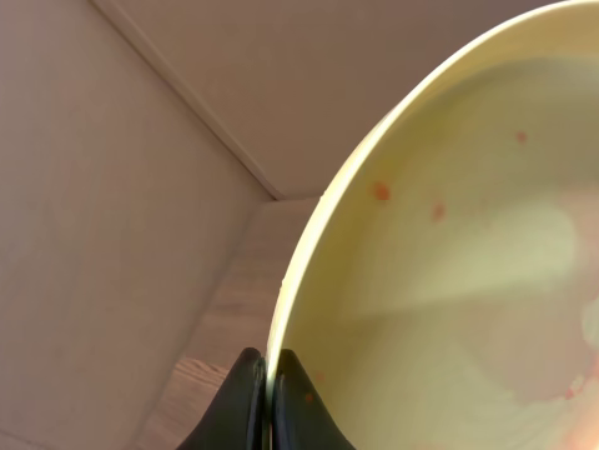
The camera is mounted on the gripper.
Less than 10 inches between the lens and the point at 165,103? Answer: No.
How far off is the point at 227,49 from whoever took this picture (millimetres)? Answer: 625 millimetres.
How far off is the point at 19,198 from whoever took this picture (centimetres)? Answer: 58.4 centimetres.
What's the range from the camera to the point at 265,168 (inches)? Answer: 33.3 inches.
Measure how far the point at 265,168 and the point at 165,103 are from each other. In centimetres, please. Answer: 23.7 centimetres.
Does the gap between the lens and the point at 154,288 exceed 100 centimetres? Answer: No.
